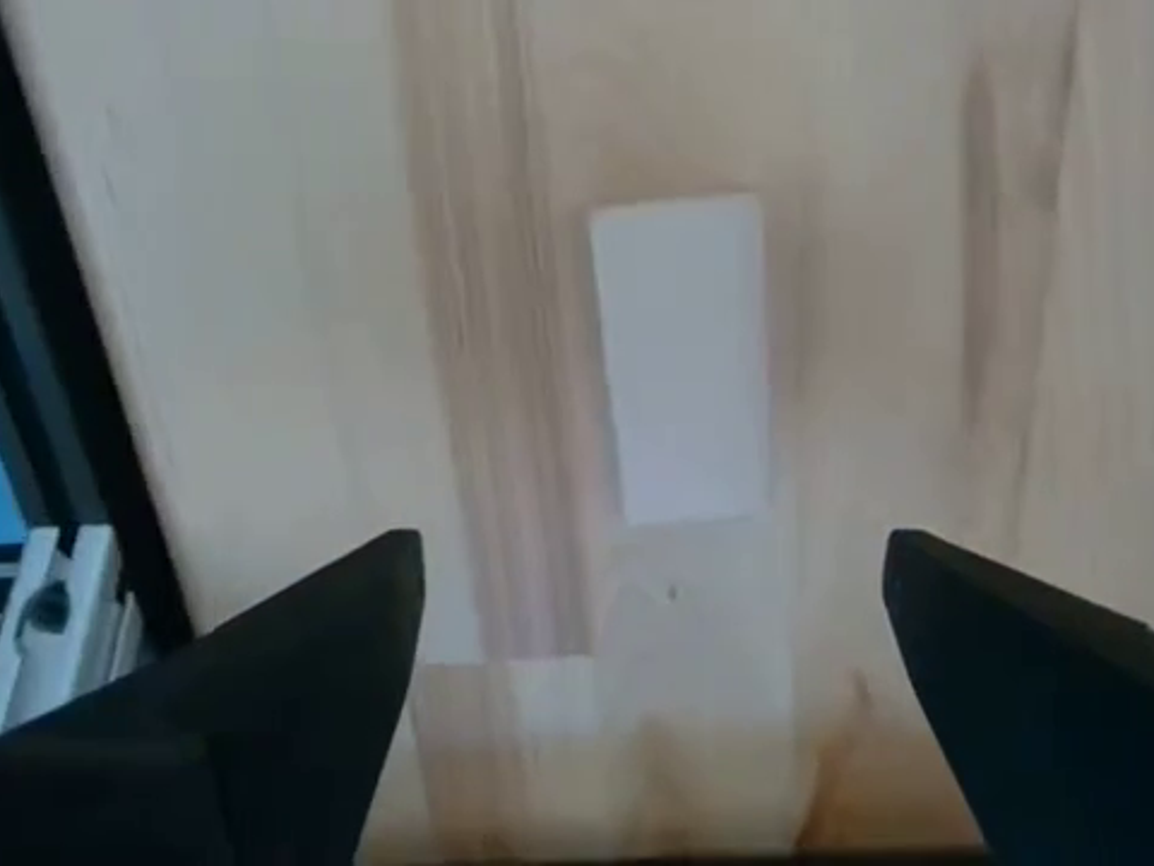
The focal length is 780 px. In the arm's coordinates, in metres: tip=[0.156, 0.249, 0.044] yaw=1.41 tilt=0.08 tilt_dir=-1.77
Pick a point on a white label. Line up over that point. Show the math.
White label: pixel (676, 357)
Spot straight below the gripper: (667, 432)
Gap right in the picture ≈ 0.002 m
Gap up in the picture ≈ 0.015 m
Picture right, in the arm's axes = (cos(yaw), sin(yaw)) = (cos(1.41), sin(1.41)) = (0.160, 0.987)
Picture up, in the arm's axes = (-sin(yaw), cos(yaw)) = (-0.987, 0.160)
Move = gap right × picture right + gap up × picture up = 0.002 × (0.160, 0.987) + 0.015 × (-0.987, 0.160) = (-0.014, 0.004) m
Goal = tip + move = (0.156, 0.249) + (-0.014, 0.004) = (0.142, 0.253) m
Distance to move = √((-0.014)² + 0.004²) = 0.015 m
Lined up before the move (within 0.02 m)? 0.015 < 0.02, so yes
